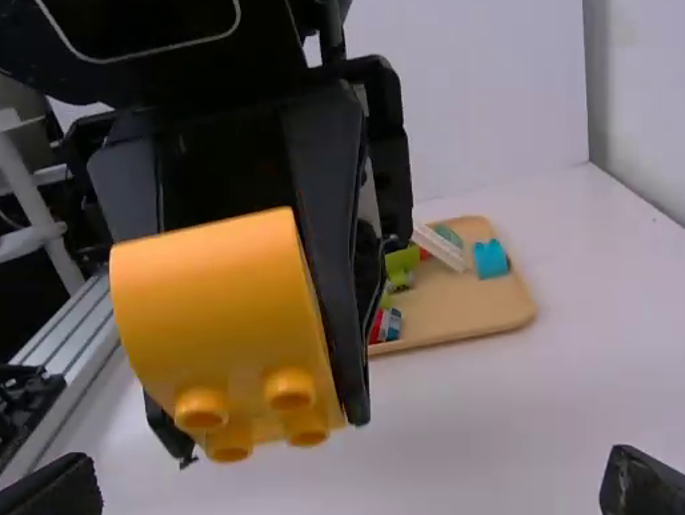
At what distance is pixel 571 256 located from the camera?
588 mm

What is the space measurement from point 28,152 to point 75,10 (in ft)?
5.01

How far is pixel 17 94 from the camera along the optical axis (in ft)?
3.56

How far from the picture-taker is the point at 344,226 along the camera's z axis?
0.396ft

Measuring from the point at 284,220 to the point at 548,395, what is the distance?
0.38 metres

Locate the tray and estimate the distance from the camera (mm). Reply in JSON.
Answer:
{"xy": [489, 311], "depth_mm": 525}

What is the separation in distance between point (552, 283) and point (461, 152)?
1.105ft

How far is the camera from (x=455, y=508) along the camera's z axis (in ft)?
1.10

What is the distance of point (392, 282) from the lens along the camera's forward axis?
1.970ft

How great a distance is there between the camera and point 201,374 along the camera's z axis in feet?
0.30

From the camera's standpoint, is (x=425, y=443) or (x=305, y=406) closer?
(x=305, y=406)

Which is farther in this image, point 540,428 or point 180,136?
point 540,428

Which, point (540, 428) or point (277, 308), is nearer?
point (277, 308)

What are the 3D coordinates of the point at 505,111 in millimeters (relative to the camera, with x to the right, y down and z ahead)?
(246, -219, 797)

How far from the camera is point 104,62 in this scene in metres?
0.13

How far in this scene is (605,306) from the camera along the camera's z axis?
490 millimetres

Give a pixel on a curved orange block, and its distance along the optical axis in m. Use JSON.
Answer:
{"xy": [216, 302], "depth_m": 0.088}

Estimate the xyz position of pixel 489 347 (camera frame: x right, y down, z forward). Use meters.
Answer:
(0.136, 0.083, 0.479)

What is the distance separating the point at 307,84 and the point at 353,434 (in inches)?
13.07
